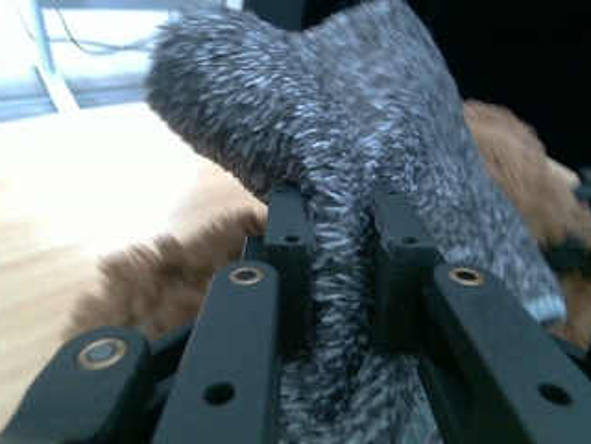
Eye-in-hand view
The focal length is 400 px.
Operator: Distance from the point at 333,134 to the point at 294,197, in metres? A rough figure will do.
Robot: 0.02 m
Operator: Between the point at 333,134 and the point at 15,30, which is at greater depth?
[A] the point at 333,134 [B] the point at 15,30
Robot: [B]
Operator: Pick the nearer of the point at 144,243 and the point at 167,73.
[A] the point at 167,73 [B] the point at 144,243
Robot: [A]
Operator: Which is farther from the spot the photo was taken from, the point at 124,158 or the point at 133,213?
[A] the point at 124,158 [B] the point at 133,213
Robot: [A]
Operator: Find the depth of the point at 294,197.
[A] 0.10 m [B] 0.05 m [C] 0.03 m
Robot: [A]
